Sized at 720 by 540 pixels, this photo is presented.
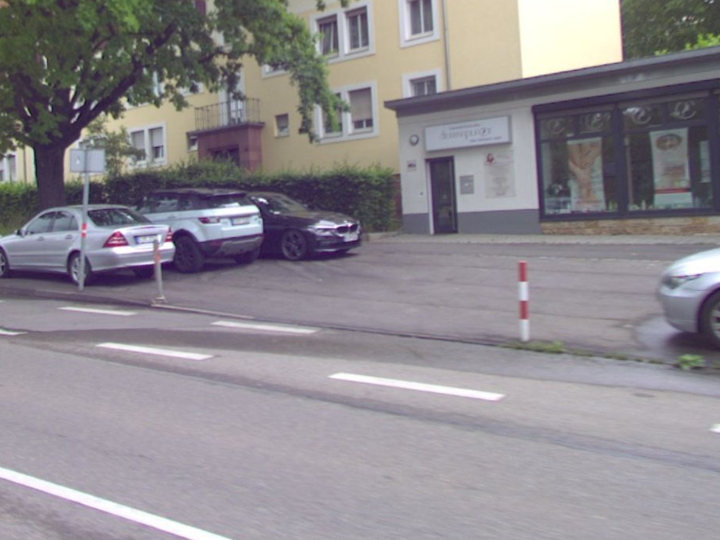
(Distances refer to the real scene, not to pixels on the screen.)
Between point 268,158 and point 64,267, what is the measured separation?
55.7ft

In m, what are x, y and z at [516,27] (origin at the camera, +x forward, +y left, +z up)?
(24.04, -4.61, 7.10)

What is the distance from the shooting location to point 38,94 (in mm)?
17050

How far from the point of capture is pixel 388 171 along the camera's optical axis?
23.1 m

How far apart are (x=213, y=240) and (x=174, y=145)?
64.4ft

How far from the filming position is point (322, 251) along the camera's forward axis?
16.4 meters

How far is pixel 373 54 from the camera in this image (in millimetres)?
26949

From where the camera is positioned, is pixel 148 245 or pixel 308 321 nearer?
pixel 308 321

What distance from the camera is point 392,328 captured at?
10.0m

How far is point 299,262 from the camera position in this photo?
54.2ft

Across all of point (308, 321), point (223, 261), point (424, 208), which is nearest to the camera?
point (308, 321)

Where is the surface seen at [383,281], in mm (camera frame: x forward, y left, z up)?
(13913, -359, -177)

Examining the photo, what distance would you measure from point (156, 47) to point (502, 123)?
9.22 metres

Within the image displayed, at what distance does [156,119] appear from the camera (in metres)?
33.7

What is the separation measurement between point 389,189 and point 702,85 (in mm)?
8140

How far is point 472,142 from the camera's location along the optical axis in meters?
21.8

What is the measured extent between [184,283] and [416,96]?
14361 millimetres

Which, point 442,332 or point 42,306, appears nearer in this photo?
point 442,332

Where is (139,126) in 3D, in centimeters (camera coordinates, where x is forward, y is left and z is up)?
(3443, 1004, 635)

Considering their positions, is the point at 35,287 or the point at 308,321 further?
the point at 35,287

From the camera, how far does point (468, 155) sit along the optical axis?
22.1 m

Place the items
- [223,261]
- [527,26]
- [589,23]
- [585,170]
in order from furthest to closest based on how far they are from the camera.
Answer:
[589,23] → [527,26] → [585,170] → [223,261]

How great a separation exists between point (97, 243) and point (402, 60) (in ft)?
51.8
